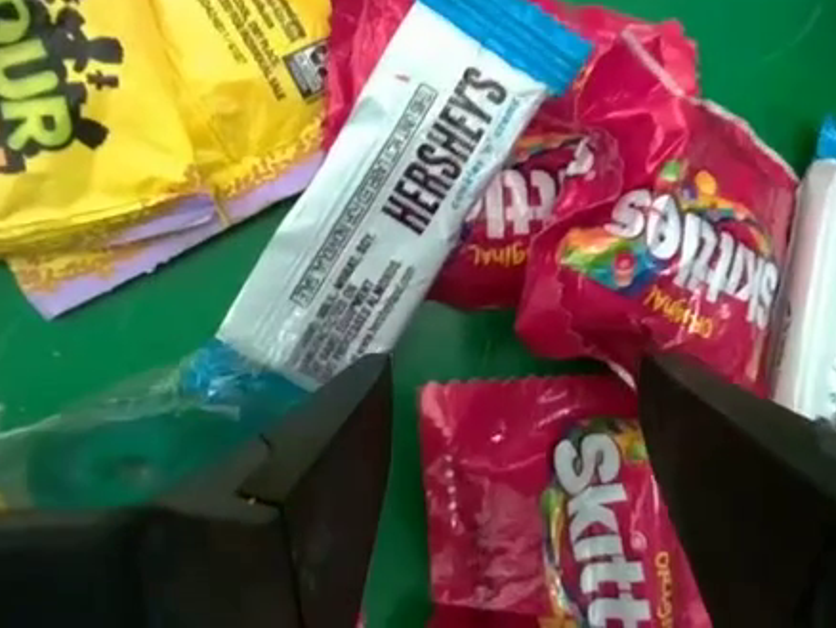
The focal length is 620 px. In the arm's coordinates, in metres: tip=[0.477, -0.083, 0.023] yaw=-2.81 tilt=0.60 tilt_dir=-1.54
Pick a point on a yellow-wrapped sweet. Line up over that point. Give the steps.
Yellow-wrapped sweet: at (20, 142)
Spot straight below the gripper: (487, 391)
Offset right in the image ≈ -0.086 m
Offset up in the image ≈ 0.042 m
Image right, in the arm's axes = (cos(yaw), sin(yaw)) = (cos(-2.81), sin(-2.81)) = (-0.946, -0.326)
Image up, in the arm's axes = (-sin(yaw), cos(yaw)) = (0.326, -0.946)
Move = offset right × image right + offset up × image up = -0.086 × (-0.946, -0.326) + 0.042 × (0.326, -0.946) = (0.095, -0.012) m
Goal = tip + move = (0.477, -0.083) + (0.095, -0.012) = (0.572, -0.095) m
Distance to move = √(0.095² + (-0.012)²) = 0.096 m
Already lined up (within 0.02 m)? 0.096 ≥ 0.02, so no
